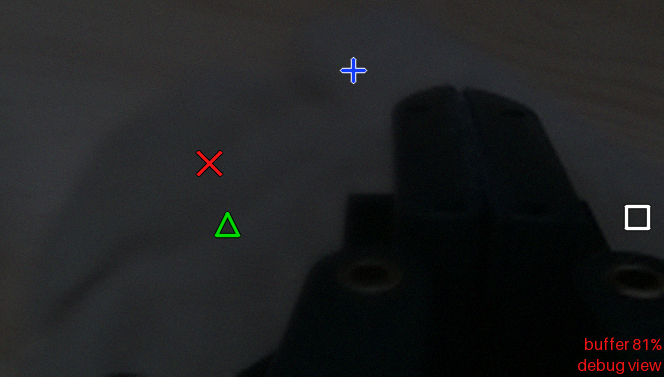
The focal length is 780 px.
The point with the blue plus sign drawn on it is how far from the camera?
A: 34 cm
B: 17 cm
B
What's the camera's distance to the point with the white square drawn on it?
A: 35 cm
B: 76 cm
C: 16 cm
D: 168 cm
C
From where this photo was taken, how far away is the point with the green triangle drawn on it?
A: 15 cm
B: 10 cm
A
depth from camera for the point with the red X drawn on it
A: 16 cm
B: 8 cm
A
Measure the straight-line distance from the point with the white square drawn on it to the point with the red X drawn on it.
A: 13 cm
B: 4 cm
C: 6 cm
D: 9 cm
D
